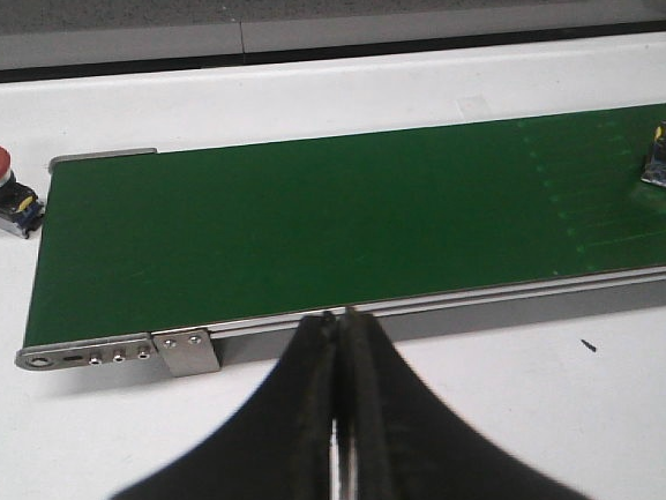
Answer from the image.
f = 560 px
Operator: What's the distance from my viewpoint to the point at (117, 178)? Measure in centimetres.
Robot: About 41.7 centimetres.
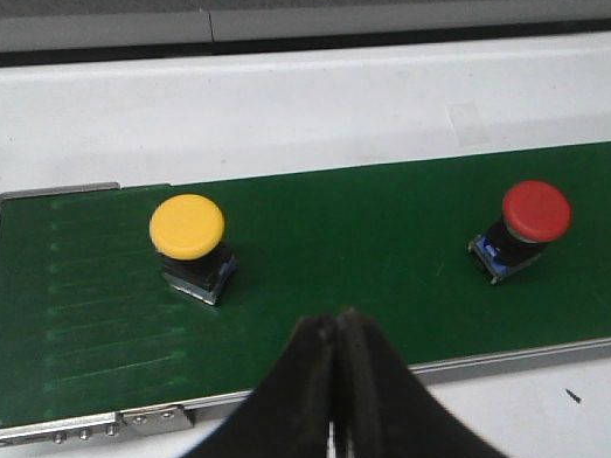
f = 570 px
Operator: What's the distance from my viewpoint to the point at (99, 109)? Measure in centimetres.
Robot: About 50.7 centimetres.
